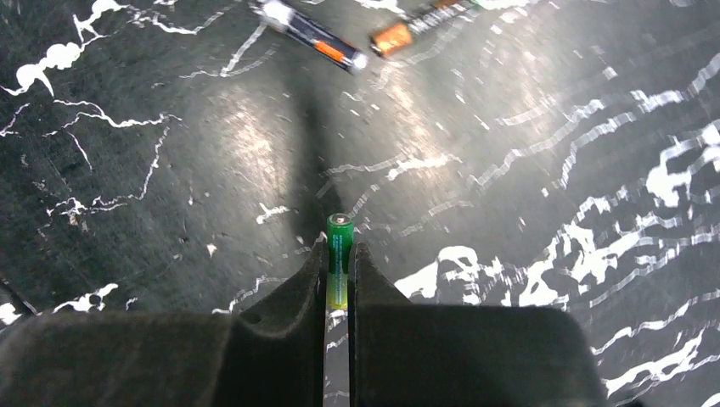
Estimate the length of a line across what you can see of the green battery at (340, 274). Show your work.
Actual size ≈ 3.6 cm
Edges: (340, 214), (340, 309)
Size in the image = 309 − 214 = 95 px
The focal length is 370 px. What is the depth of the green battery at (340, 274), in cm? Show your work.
Depth = focal length × actual size / size in the image = 370 × 3.6 / 95 = 14.0 cm
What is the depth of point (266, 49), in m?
0.148
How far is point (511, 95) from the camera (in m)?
0.162
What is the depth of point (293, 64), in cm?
15.0
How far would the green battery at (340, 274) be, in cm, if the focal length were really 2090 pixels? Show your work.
Depth = focal length × actual size / size in the image = 2090 × 3.6 / 95 = 79.2 cm
